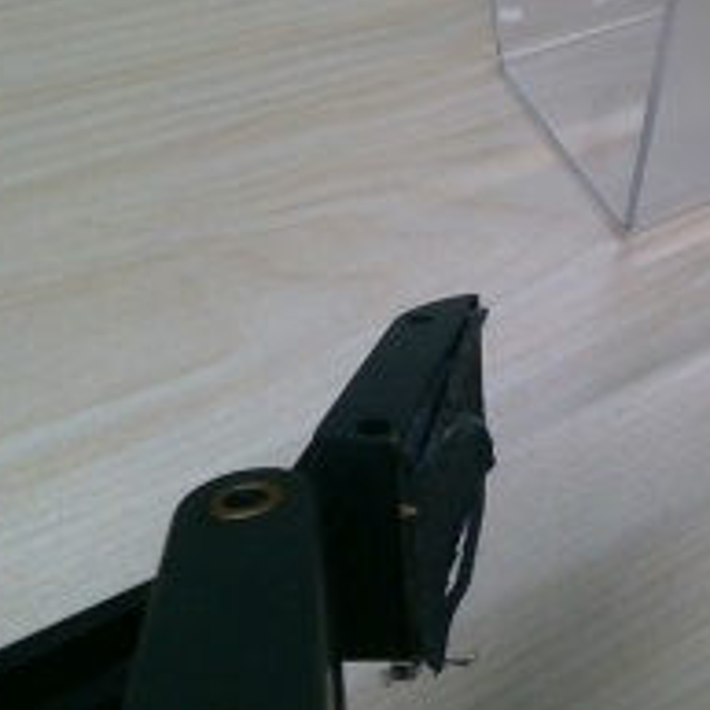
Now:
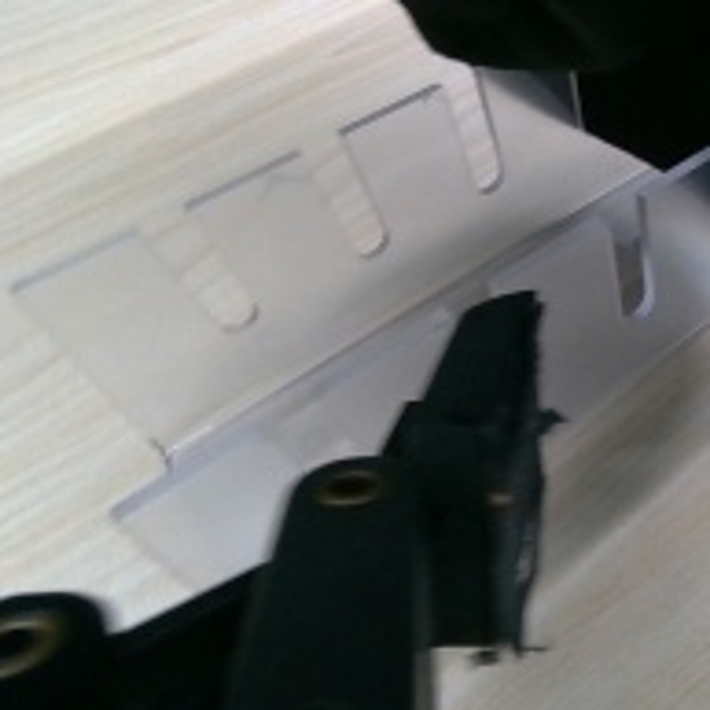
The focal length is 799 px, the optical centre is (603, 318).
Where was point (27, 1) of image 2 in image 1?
out of view
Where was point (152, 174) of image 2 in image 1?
out of view
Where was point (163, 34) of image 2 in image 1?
out of view
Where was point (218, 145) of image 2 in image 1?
out of view
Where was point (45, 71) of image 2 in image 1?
out of view
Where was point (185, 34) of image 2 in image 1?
out of view
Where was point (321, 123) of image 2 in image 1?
out of view
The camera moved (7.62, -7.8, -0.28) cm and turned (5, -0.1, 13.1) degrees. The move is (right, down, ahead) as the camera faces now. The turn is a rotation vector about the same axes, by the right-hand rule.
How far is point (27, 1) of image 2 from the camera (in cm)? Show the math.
Same point in image 1: out of view, so can't triangulate
Estimated depth: about 36.8 cm
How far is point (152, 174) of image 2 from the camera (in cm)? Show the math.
Same point in image 1: out of view, so can't triangulate
Estimated depth: about 28.9 cm
